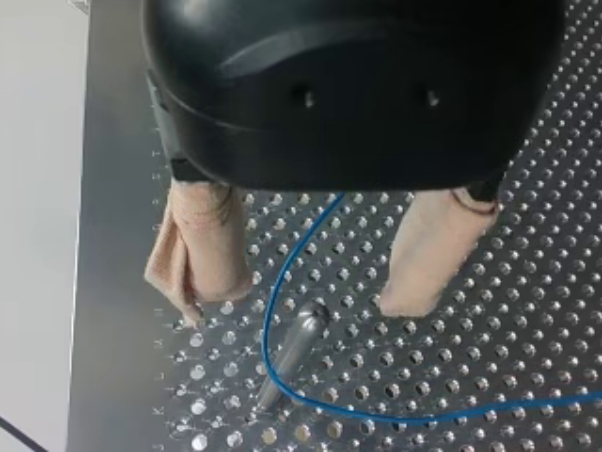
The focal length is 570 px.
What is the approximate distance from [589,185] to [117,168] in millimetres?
366

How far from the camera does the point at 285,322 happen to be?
36.6 centimetres

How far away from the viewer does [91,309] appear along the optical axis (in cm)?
34.9

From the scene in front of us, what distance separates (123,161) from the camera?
0.404 m

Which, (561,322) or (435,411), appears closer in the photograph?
(435,411)

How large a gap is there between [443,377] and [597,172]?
0.760 feet

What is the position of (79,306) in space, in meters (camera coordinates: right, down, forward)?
(-0.137, 0.049, 0.350)

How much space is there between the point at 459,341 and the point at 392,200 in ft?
0.366

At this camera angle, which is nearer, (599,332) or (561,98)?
(599,332)

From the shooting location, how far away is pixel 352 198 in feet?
1.377

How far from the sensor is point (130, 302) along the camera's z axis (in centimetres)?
35.5

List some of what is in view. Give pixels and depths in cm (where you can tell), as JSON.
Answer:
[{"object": "blue cable", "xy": [264, 334]}, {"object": "slim metal post", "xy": [288, 358], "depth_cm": 23.8}, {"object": "worktop", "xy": [580, 283], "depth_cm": 41.8}]

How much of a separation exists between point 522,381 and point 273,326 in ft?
0.545

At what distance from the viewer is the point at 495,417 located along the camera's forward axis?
0.358 m

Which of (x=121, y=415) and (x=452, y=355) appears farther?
(x=452, y=355)

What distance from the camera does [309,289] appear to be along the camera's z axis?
0.380 metres

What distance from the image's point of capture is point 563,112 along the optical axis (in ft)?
1.643

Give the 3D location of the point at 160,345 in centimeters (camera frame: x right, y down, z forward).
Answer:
(-8.6, 7.3, 34.5)
